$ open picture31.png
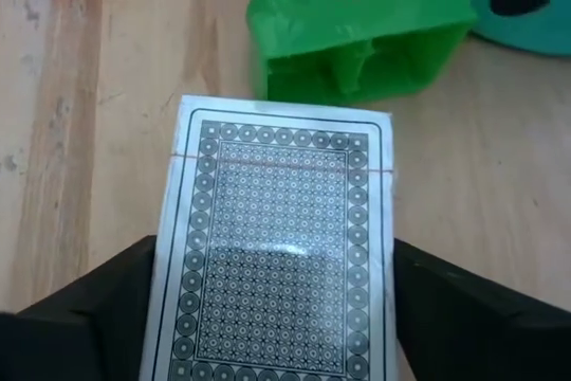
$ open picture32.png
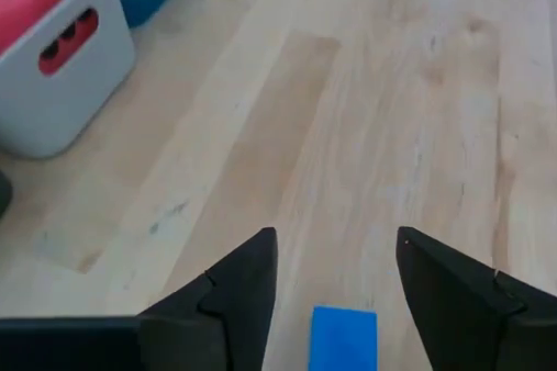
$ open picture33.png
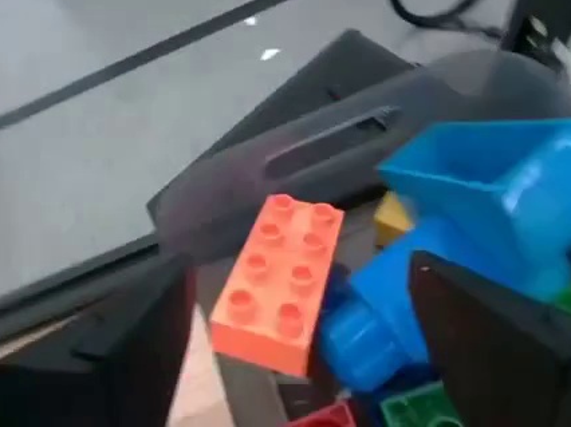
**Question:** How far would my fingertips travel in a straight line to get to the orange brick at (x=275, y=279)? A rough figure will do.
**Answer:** The orange brick at (x=275, y=279) is located 0.03 m from the end effector's fingertips.

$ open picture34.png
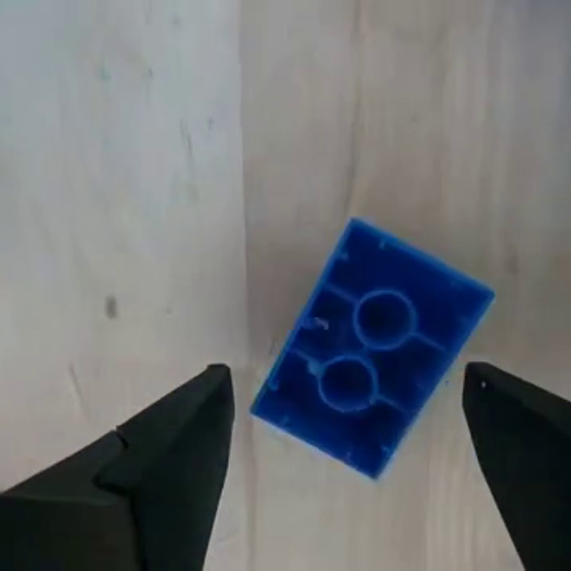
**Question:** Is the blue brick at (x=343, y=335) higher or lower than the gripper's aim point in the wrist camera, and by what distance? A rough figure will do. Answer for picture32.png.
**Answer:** In the tool frame, the up-or-down offset from the tool line to the blue brick at (x=343, y=335) is 0.07 m down.

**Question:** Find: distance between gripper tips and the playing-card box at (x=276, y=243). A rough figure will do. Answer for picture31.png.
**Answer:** The gap from the gripper tips to the playing-card box at (x=276, y=243) is around 0.02 m.

